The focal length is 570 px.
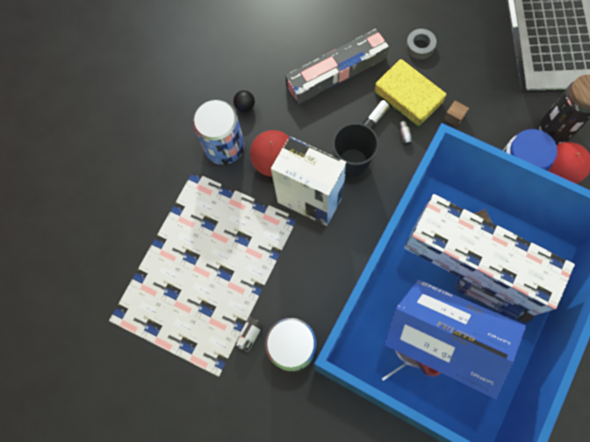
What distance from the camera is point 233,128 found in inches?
36.89

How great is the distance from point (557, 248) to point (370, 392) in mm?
442

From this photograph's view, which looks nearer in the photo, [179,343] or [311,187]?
[311,187]

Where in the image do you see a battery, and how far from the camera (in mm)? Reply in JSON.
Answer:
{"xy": [377, 114], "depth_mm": 1029}

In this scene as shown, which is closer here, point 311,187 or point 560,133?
point 311,187

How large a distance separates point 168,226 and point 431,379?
511 mm

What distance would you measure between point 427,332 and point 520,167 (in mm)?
282

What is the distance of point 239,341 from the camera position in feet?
2.998

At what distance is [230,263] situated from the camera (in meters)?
0.978

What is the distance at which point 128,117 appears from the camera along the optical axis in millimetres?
1070

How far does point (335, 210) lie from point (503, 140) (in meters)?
0.328

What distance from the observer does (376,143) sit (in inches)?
37.49

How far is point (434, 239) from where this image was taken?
0.805m

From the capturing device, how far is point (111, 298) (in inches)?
38.09

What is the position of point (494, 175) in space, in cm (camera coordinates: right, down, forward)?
(31.0, -7.0, 89.2)

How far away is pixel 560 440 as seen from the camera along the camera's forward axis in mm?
875

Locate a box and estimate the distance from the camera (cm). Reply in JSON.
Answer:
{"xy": [336, 66], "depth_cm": 104.2}

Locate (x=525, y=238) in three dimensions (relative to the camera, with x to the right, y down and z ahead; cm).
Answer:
(38.9, 2.9, 96.9)

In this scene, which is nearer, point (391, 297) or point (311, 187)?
point (311, 187)
